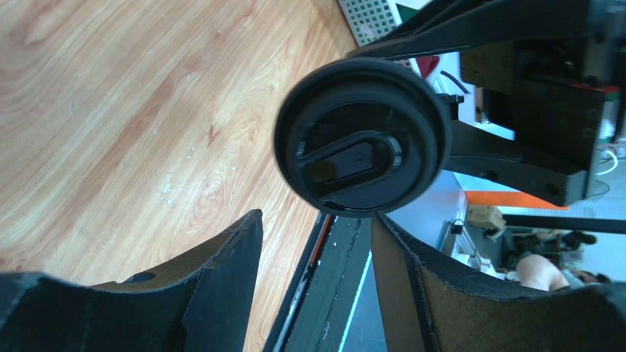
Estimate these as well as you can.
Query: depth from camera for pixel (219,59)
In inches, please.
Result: 13.9 in
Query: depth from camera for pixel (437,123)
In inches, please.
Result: 6.0 in
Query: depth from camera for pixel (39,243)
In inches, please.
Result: 9.3 in
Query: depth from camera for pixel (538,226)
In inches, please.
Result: 178.0 in
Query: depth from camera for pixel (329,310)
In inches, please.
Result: 19.3 in
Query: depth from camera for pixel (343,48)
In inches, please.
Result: 20.9 in
